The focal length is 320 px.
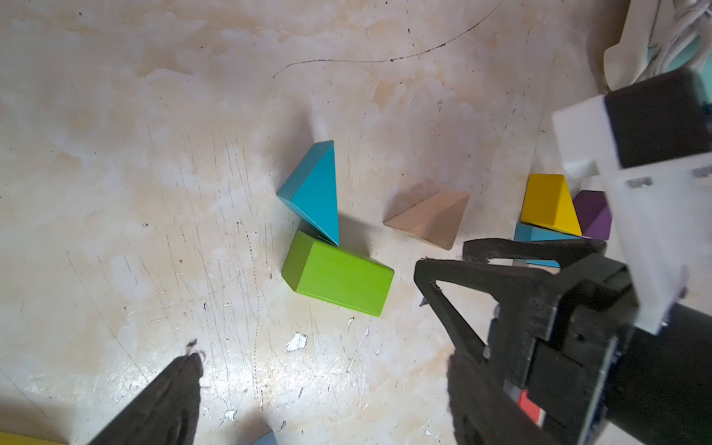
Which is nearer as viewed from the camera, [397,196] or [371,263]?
[371,263]

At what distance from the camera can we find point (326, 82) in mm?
198

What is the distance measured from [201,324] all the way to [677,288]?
0.717ft

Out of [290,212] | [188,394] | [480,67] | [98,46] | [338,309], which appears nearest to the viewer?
[188,394]

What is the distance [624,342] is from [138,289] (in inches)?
8.61

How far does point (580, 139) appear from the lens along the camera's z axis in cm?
15.4

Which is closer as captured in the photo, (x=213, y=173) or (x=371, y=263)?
(x=213, y=173)

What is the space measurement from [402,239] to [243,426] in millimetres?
156

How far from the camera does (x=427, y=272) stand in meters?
0.208

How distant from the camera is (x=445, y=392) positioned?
0.956 feet

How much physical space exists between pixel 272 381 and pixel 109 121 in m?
0.171

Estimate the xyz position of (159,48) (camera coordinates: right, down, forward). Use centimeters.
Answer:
(-10.1, -8.4, 15.0)

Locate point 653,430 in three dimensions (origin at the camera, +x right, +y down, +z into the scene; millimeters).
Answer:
(112, 73, 145)

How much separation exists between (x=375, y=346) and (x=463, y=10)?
24.5cm

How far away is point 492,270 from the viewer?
175 mm

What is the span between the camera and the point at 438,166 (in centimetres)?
25.4

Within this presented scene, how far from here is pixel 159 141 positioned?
156 mm

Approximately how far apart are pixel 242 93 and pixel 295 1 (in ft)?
0.205

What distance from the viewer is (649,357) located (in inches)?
5.64

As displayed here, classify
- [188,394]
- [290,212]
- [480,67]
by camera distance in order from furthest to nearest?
[480,67], [290,212], [188,394]

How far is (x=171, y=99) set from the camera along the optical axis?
6.15 inches

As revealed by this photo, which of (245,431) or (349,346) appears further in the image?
(349,346)

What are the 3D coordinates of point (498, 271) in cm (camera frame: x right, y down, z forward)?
(6.9, 2.2, 17.1)
